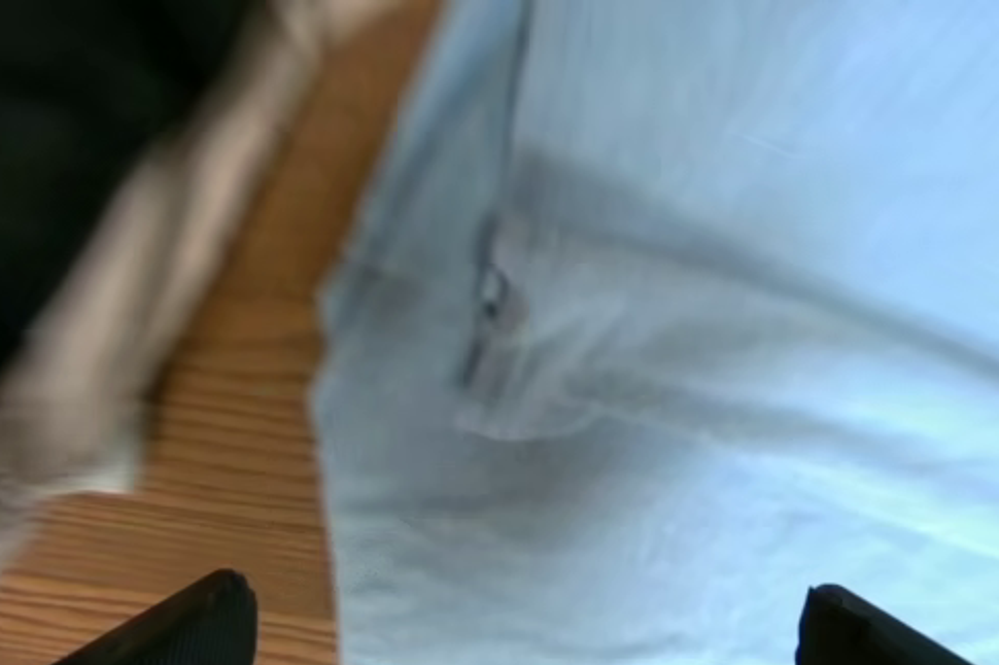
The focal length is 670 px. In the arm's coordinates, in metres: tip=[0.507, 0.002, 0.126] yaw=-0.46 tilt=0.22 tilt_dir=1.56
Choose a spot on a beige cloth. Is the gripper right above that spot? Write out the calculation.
Beige cloth: pixel (46, 441)
Going straight down, the gripper lands at: (567, 377)
Error right in the image ≈ -0.114 m
Error up in the image ≈ 0.003 m
Image right, in the arm's axes = (cos(yaw), sin(yaw)) = (cos(-0.46), sin(-0.46)) = (0.896, -0.444)
Image up, in the arm's axes = (-sin(yaw), cos(yaw)) = (0.444, 0.896)
Move = error right × image right + error up × image up = -0.114 × (0.896, -0.444) + 0.003 × (0.444, 0.896) = (-0.101, 0.053) m
New position = tip + move = (0.507, 0.002) + (-0.101, 0.053) = (0.406, 0.055) m
Distance to move = √((-0.101)² + 0.053²) = 0.114 m
Lined up (within 0.02 m)? 0.114 ≥ 0.02, so no
